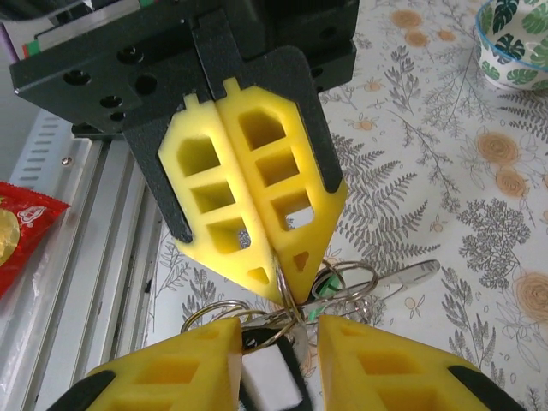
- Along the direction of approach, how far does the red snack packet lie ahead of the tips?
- Around 177mm.
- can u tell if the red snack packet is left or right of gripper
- Left.
